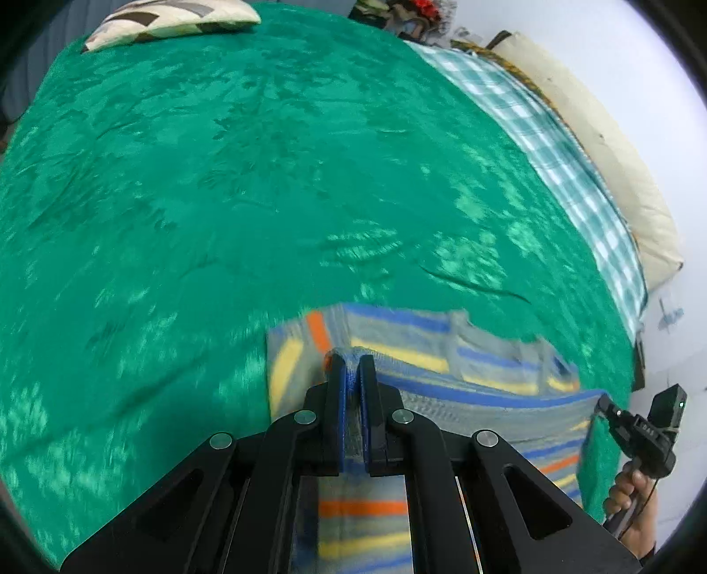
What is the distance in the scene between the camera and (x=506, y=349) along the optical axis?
0.20m

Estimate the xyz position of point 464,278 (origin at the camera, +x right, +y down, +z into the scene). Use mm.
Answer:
(102, -12, 226)

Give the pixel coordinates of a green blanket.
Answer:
(264,176)

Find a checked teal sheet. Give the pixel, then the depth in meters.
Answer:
(552,146), 0.821 meters

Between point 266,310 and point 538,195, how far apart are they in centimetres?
67.4

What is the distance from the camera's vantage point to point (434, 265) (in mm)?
215

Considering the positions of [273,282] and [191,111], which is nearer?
[273,282]

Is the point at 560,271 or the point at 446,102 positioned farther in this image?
the point at 446,102

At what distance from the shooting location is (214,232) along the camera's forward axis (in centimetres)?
15.3

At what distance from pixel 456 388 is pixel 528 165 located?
2.700ft

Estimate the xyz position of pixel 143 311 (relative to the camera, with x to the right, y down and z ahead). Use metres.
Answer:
(-0.112, 0.010, 0.117)

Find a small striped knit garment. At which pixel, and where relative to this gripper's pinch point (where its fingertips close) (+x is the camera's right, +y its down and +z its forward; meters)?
(442, 353), offset (0.064, 0.007, 0.044)

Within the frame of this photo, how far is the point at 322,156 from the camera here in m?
0.22

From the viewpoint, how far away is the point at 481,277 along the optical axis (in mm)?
238

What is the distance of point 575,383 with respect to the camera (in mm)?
221

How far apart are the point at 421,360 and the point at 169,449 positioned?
0.504 ft

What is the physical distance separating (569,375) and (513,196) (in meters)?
0.32

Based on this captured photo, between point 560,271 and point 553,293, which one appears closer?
point 553,293

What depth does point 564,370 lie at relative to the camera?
0.23 m

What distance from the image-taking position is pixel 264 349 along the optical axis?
13.4 cm

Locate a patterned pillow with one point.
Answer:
(168, 19)
